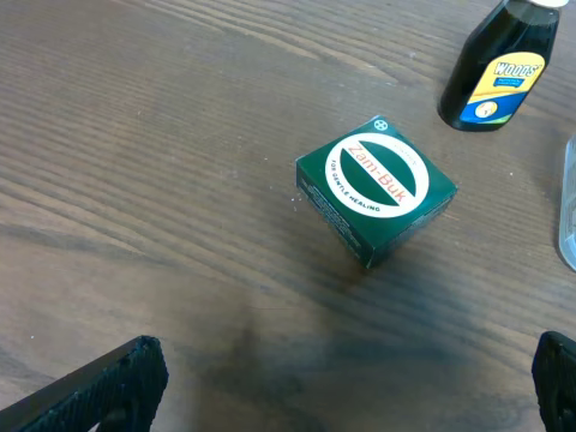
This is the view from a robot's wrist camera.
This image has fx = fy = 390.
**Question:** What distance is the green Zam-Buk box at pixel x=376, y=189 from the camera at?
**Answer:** 20.4 centimetres

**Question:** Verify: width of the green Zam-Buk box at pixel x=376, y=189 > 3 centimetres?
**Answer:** Yep

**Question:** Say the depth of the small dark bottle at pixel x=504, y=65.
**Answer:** 22.5 centimetres

